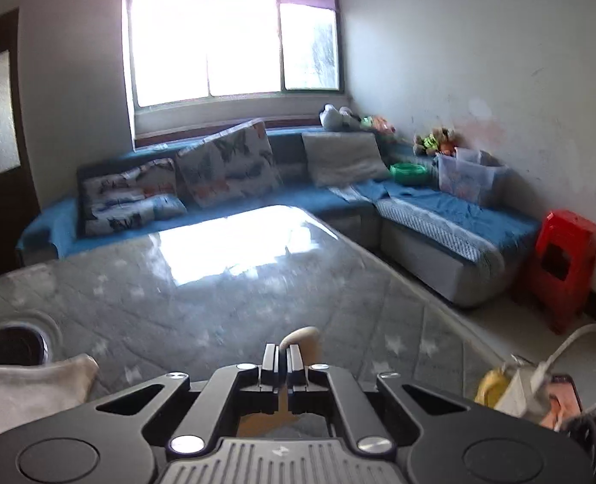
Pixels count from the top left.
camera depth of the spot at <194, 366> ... 28.7 centimetres
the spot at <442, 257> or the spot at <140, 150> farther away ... The spot at <140, 150>
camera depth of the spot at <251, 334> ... 33.1 centimetres
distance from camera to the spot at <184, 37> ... 234.4 centimetres
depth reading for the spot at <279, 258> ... 49.3 centimetres
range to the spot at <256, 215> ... 67.2 centimetres
